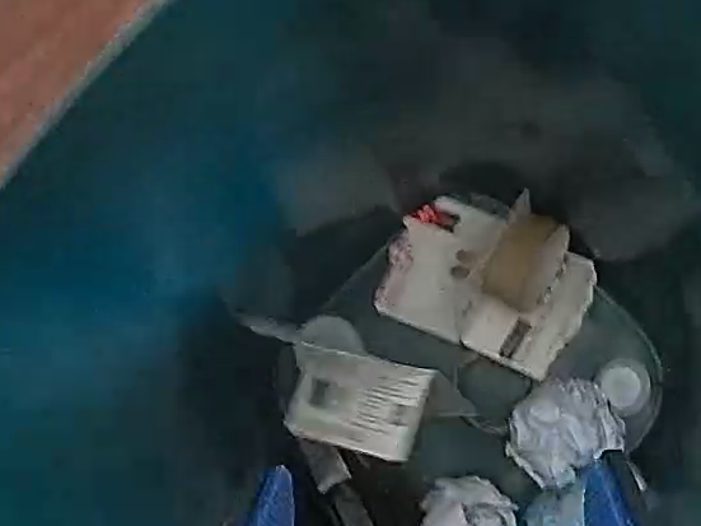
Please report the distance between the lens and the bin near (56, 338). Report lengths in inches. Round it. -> 9
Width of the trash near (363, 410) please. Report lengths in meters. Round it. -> 0.05
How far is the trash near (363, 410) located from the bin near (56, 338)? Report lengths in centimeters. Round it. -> 18
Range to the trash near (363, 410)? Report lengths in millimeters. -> 383
